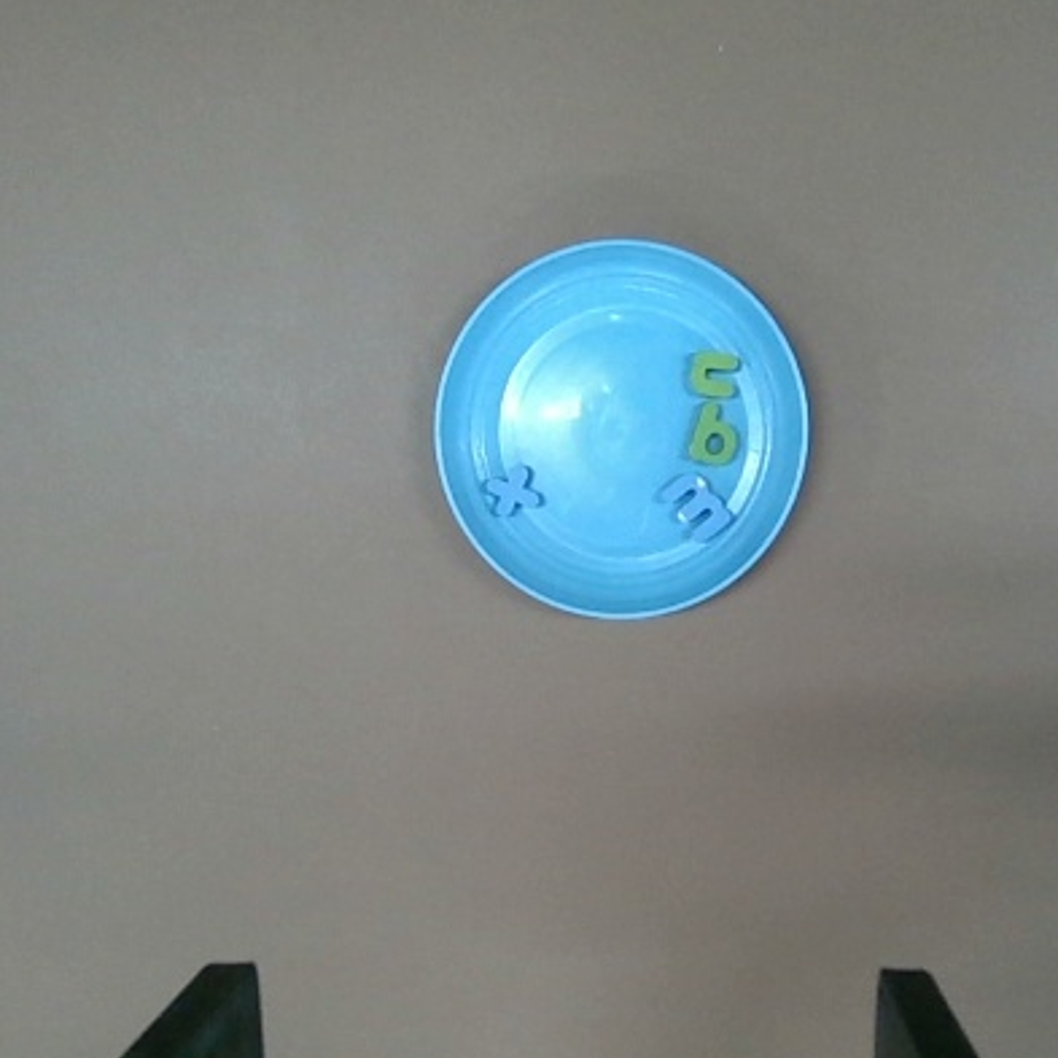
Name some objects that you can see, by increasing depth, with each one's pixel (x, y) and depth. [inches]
green letter: [706, 367], 22.2 in
green letter: [714, 442], 22.5 in
blue plate: [623, 424], 22.6 in
blue letter: [701, 510], 22.7 in

